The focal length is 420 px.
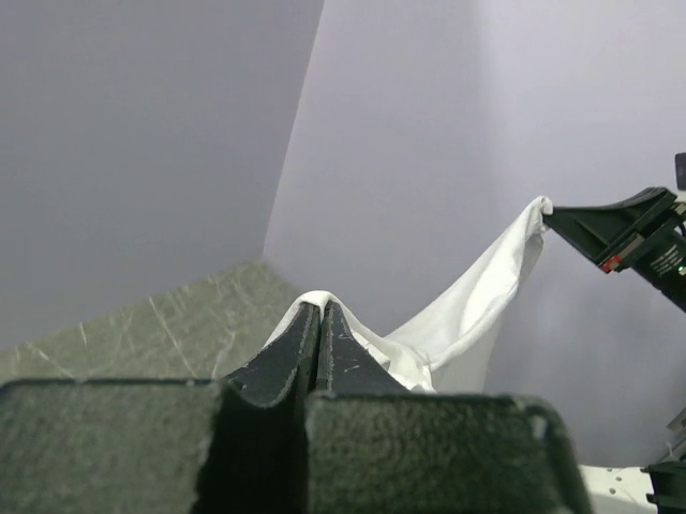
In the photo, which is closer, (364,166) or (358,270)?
(364,166)

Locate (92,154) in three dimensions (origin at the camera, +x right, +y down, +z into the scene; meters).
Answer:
(-0.409, -0.173, 0.683)

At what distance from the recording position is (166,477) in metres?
0.03

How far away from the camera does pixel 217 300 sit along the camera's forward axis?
3.272ft

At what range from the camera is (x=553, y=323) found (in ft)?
2.67

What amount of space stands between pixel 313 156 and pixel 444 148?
1.094 ft

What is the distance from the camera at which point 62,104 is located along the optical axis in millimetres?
612

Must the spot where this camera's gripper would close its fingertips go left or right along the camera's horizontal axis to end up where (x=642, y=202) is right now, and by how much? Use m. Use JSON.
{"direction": "right", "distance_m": 0.317}

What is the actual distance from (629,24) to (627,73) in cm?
7.1

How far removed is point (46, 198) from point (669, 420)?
1126mm

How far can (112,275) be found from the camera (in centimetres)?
83.1

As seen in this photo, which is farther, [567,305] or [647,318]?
[567,305]

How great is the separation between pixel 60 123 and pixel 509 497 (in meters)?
0.77

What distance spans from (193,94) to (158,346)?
48.9cm

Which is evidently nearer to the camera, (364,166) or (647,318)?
(647,318)

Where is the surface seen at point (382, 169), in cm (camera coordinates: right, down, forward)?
(9.1, -20.1, 93.8)

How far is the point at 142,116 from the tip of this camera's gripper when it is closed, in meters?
0.71

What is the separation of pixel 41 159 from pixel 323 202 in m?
0.59

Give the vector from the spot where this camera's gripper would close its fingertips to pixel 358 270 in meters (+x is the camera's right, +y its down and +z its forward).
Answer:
(0.048, 0.009, 0.892)

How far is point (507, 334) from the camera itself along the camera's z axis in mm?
871

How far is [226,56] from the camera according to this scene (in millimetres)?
794

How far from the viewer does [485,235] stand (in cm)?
84.7

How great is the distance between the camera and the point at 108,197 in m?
0.74

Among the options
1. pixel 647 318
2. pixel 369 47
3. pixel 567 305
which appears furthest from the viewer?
pixel 369 47

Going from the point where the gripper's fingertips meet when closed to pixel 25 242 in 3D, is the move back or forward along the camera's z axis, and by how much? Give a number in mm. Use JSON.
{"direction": "forward", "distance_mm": 515}

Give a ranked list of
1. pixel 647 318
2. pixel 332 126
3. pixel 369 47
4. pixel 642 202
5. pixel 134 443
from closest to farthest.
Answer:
pixel 134 443 < pixel 642 202 < pixel 647 318 < pixel 369 47 < pixel 332 126

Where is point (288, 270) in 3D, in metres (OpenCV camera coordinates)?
(-0.147, 0.030, 1.175)
